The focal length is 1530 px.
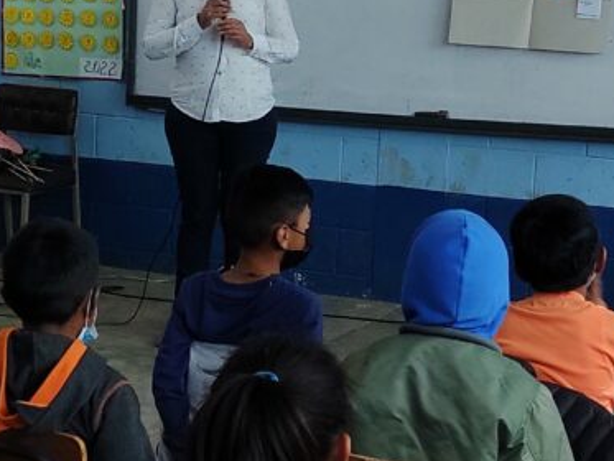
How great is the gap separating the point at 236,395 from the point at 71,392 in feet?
2.87

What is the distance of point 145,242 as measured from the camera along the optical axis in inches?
263

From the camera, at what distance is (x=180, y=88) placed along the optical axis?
17.4 feet

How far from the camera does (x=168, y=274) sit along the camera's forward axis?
668 centimetres

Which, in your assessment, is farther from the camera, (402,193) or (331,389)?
(402,193)

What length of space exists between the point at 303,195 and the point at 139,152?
3547 mm

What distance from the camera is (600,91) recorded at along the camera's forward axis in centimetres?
580

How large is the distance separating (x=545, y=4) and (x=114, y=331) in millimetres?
2044

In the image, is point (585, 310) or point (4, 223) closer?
point (585, 310)

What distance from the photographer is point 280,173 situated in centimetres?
319

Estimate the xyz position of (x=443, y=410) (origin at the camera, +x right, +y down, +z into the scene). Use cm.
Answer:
(20, 26, 227)

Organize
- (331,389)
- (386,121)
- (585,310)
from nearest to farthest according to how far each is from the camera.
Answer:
1. (331,389)
2. (585,310)
3. (386,121)

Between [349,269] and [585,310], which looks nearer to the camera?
[585,310]

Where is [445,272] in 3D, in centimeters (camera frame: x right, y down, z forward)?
(21, 6, 231)

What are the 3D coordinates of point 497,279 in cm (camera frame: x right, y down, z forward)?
(29, 7, 234)

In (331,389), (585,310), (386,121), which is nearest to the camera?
(331,389)

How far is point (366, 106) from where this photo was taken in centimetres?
617

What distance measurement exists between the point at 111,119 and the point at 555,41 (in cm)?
201

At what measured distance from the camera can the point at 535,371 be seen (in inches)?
110

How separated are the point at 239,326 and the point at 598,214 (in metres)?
3.26

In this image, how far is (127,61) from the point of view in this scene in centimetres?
656

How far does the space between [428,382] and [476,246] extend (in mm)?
220

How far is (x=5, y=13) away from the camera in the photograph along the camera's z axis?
6782 millimetres
